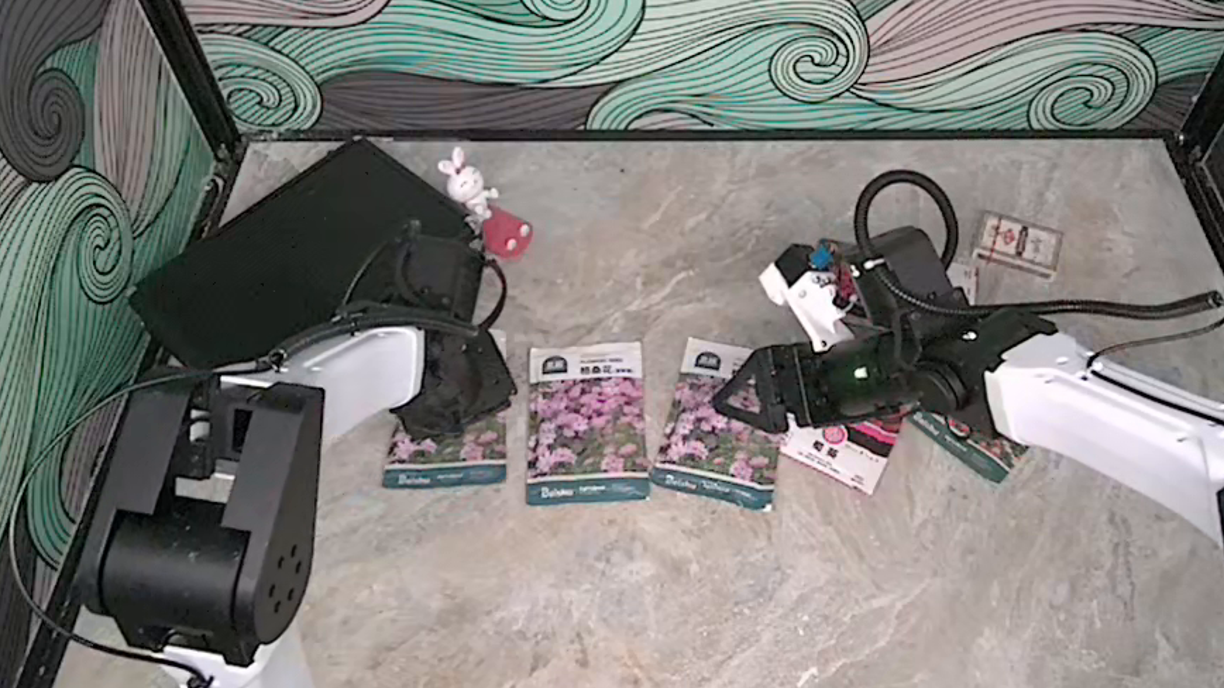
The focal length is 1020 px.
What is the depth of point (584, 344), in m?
1.048
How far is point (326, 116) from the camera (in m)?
1.256
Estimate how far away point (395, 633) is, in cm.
86.0
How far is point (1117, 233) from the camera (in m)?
1.152
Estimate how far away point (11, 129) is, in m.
0.879
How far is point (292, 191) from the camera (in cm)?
109.5
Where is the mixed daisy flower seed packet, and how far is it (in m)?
(986, 456), 0.958 m
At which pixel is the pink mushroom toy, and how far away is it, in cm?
(509, 236), 111.7 cm
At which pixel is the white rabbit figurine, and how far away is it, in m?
(466, 185), 1.088 m
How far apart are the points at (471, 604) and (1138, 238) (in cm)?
80.1
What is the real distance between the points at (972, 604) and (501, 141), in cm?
72.4
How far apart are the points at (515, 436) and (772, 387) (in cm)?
31.1
